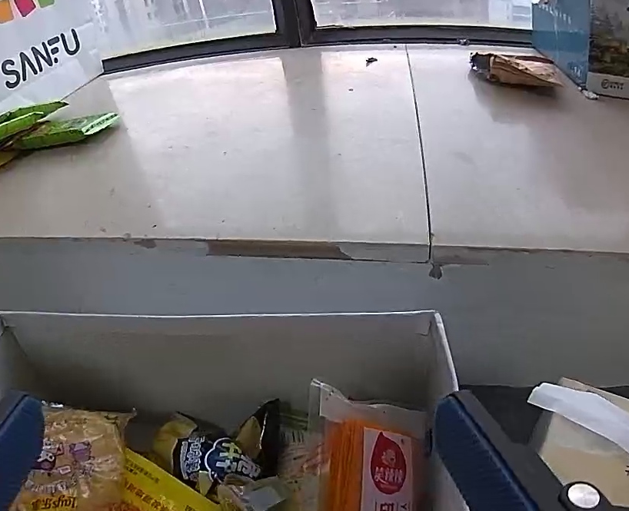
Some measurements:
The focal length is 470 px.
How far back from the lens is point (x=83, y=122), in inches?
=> 19.4in
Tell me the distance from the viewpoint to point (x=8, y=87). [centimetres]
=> 56.0cm
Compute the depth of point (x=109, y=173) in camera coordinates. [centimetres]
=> 40.3cm
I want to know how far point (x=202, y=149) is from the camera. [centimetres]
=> 42.1cm
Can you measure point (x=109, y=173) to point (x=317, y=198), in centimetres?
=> 20.7cm
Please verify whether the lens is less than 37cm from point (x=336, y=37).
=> no
